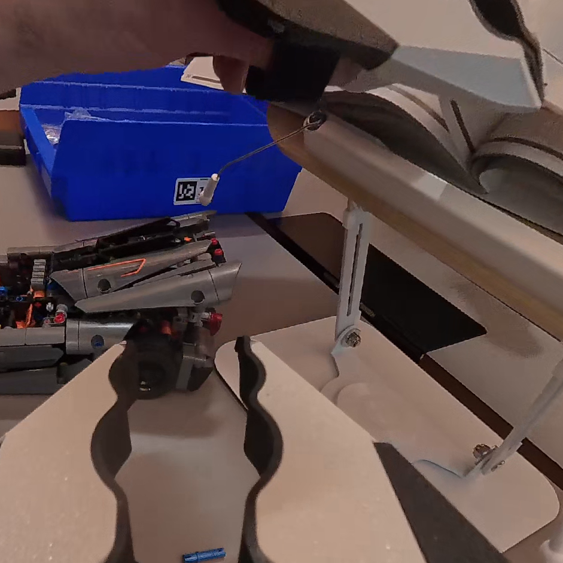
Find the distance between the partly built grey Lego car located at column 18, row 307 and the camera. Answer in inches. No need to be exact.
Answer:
12 inches
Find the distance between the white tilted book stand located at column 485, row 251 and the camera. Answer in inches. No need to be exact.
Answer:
9 inches
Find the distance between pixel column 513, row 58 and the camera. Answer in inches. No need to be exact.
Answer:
7 inches
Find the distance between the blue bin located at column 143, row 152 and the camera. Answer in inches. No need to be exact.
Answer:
19 inches
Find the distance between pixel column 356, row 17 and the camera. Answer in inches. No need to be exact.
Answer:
7 inches
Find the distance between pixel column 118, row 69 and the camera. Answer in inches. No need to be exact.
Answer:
9 inches
